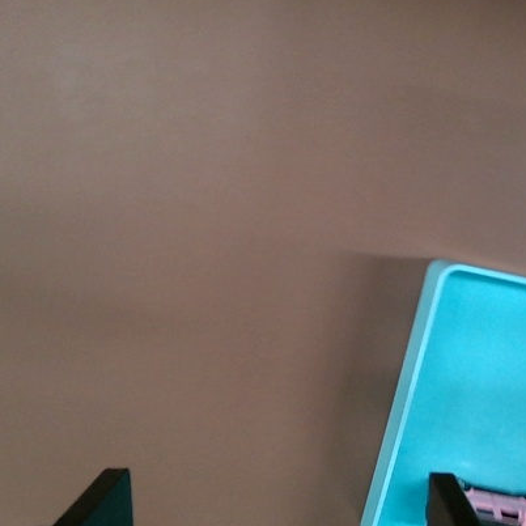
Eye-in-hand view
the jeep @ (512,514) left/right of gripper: right
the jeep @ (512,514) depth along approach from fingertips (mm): 300
